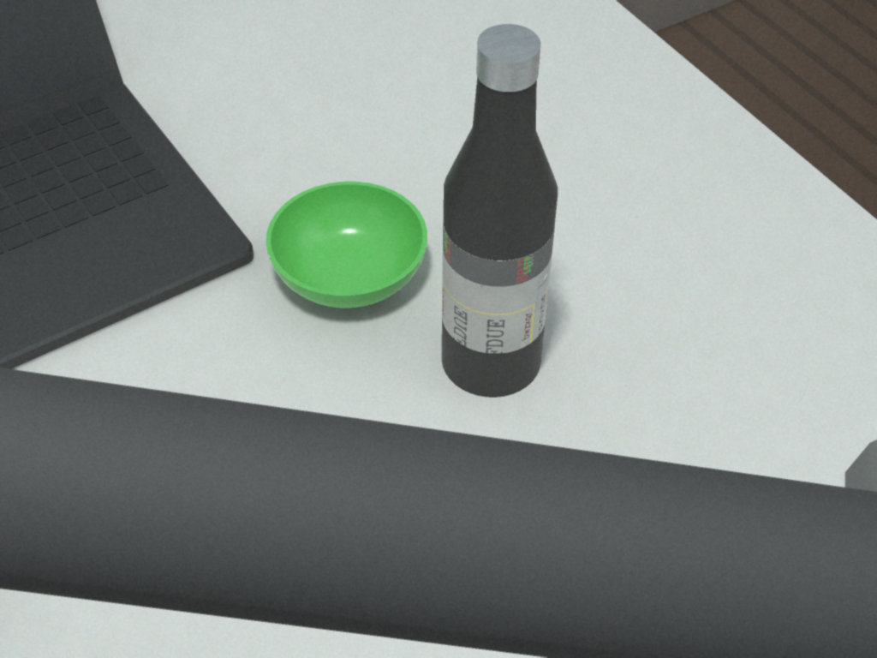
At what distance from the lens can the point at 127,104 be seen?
3.070 ft

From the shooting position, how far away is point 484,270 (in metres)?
0.701

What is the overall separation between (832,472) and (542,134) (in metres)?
0.324

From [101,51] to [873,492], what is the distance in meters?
0.719

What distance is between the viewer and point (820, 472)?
74.7cm

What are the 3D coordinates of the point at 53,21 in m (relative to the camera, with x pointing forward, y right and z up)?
(0.913, -0.264, 0.211)

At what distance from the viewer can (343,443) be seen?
336 mm

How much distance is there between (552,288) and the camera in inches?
33.03

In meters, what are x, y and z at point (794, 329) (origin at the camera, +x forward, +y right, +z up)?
(0.817, 0.218, 0.000)

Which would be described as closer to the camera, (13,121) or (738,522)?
(738,522)

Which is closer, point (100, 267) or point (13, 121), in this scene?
point (100, 267)

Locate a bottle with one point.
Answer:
(498, 226)

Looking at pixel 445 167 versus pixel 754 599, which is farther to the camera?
pixel 445 167

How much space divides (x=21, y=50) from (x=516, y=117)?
0.427 m

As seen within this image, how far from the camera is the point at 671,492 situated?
343 millimetres

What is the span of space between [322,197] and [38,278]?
18.3cm

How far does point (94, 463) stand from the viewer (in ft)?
1.055

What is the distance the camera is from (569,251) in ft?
2.823
